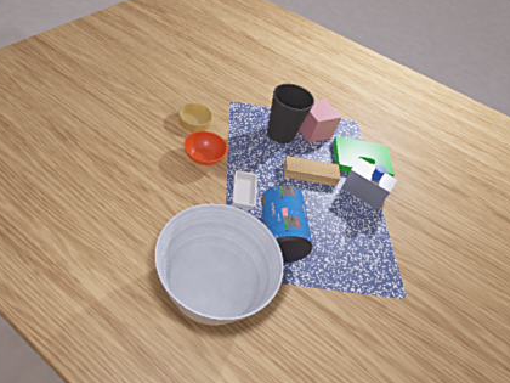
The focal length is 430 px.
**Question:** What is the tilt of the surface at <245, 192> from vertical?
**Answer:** ~90°

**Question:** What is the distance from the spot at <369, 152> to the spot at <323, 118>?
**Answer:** ~12.4 centimeters

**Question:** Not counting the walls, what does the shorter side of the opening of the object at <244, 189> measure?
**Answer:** ~3.5 centimeters

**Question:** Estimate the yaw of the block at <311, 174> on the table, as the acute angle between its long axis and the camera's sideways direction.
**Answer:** ~1°

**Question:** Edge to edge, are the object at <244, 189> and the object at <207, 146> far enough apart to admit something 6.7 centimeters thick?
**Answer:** No

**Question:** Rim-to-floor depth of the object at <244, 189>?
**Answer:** ~0.8 centimeters

